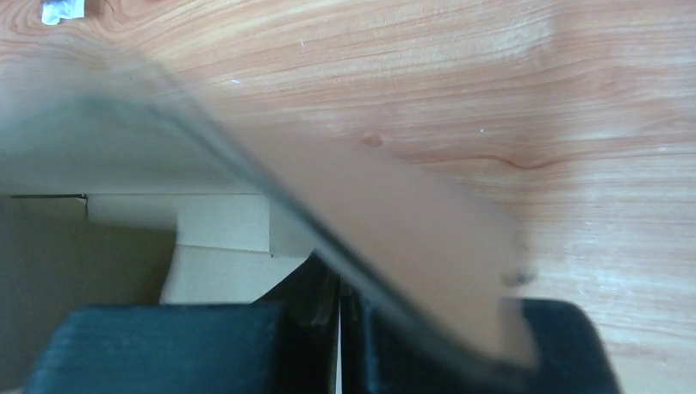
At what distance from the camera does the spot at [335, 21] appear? around 162 millimeters
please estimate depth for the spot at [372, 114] around 155 millimeters
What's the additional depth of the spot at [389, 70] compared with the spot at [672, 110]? around 38 millimeters
